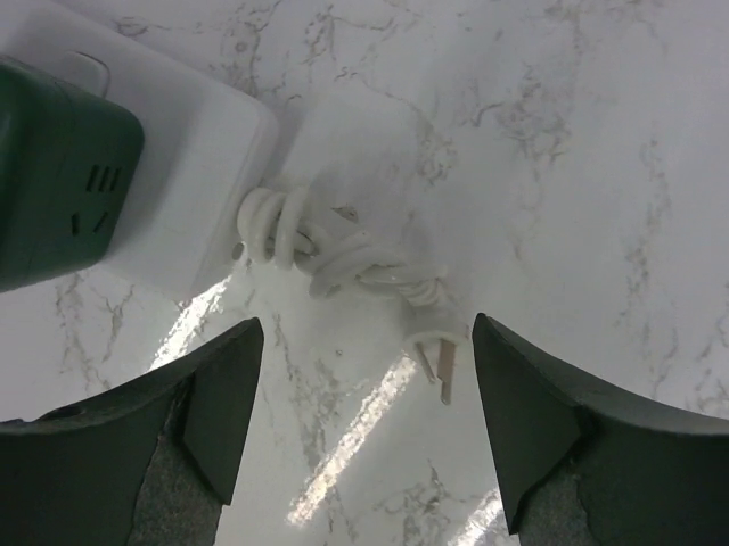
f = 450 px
(1) Suppose someone at the camera is told the socket seen at 195,159 is leftward of the dark green cube plug seen at 57,171. Were they told the truth?
Solution: No.
(2) Would pushing the socket seen at 195,159 to the right, as seen from the camera, move it toward the dark green cube plug seen at 57,171?
Solution: No.
